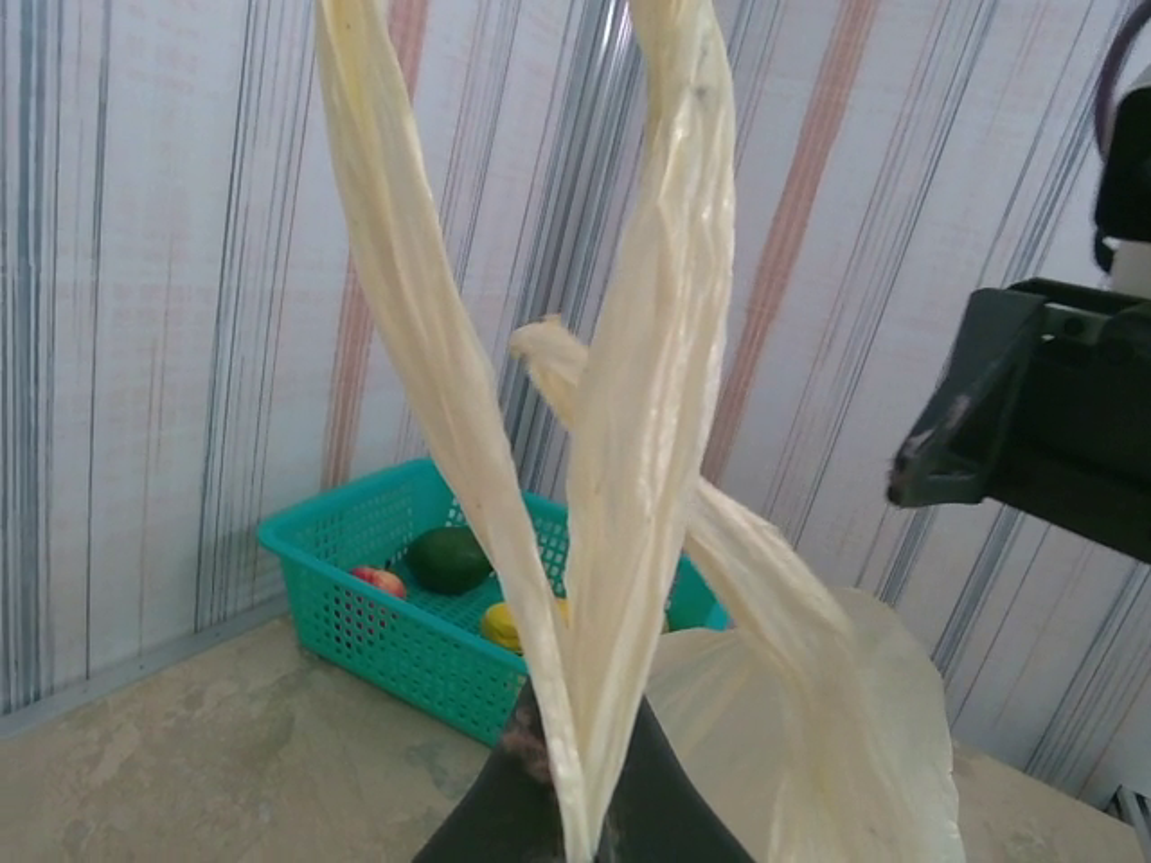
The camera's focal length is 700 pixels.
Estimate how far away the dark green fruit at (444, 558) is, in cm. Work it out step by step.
Actual size ≈ 6.9 cm
Endpoints: (430, 530), (462, 593)
Size in pixels = sqrt((462 - 430)^2 + (593 - 530)^2) = 71 px
Depth = focal length * actual size / size in pixels = 700 * 6.9 / 71 = 68.0 cm
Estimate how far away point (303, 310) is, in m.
0.585
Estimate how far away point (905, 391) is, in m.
0.716
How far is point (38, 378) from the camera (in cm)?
42.7
